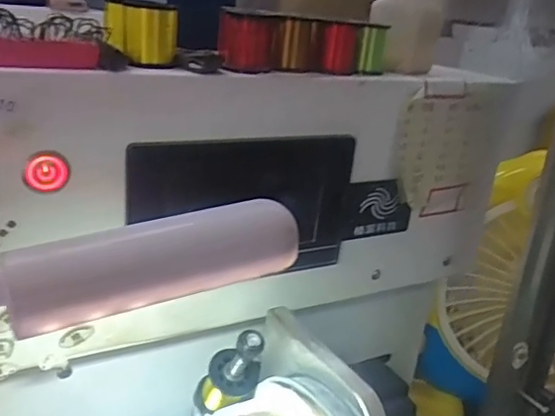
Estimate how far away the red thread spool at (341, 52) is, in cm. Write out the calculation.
Edges: (342, 23), (337, 74)
Real size: about 3.1 cm
Apparent size = sqrt((342 - 337)^2 + (74 - 23)^2) = 51 px
Focal length: about 560 px
Distance from the camera = focal length * real size / apparent size = 560 * 3.1 / 51 = 34.0 cm
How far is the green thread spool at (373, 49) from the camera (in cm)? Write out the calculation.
Edges: (376, 24), (369, 74)
Real size: about 3.2 cm
Apparent size = sqrt((376 - 369)^2 + (74 - 24)^2) = 50 px
Distance from the camera = focal length * real size / apparent size = 560 * 3.2 / 50 = 35.8 cm
